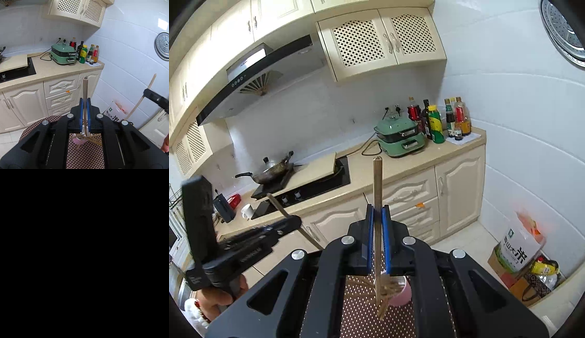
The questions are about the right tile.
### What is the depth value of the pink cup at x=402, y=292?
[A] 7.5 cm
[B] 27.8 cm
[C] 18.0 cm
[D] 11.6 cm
B

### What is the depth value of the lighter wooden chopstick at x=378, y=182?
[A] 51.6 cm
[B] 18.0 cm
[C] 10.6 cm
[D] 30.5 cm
C

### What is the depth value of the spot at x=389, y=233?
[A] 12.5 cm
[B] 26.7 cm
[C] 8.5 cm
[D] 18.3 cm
C

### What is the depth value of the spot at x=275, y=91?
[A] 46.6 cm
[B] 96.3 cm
B

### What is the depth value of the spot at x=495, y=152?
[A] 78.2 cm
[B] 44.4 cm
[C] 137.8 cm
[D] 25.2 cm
A

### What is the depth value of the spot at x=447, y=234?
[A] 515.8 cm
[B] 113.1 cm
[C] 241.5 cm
B

